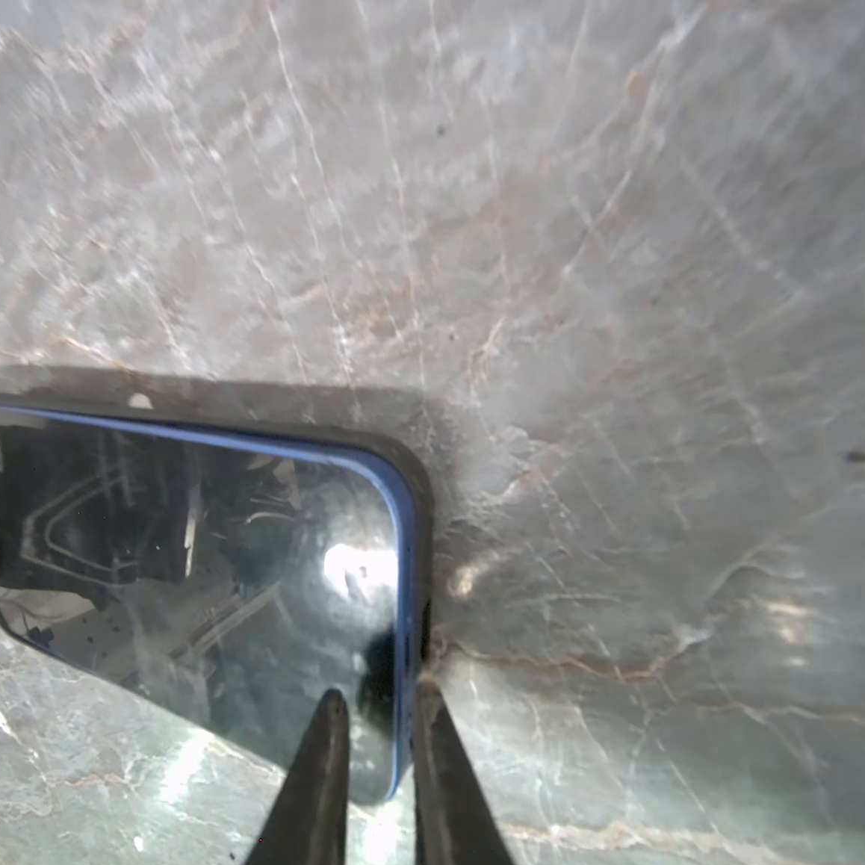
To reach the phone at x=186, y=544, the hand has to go left.
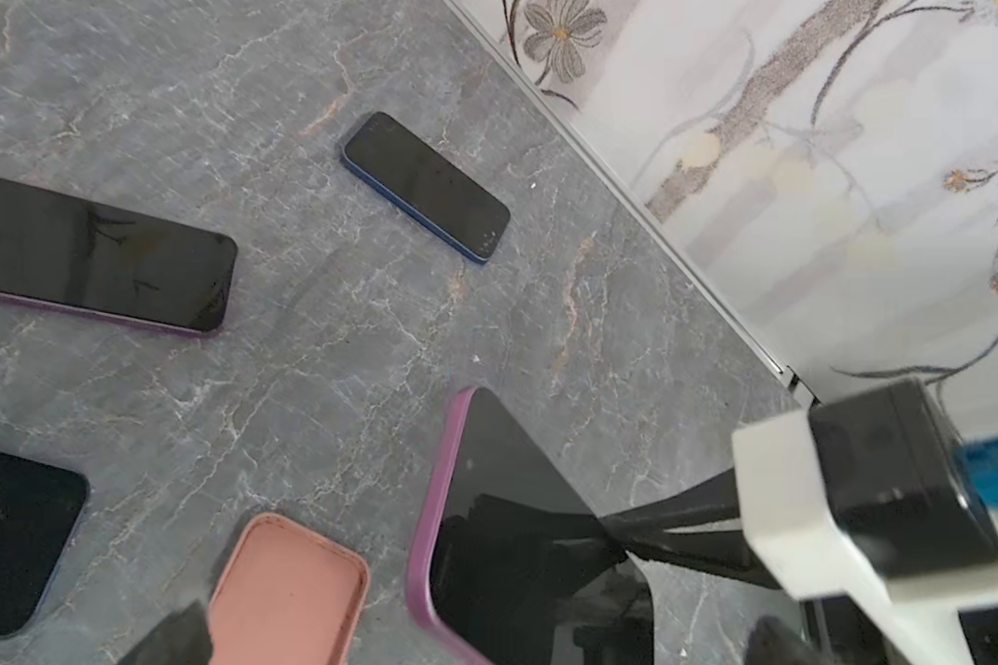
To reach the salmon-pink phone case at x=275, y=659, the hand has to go left.
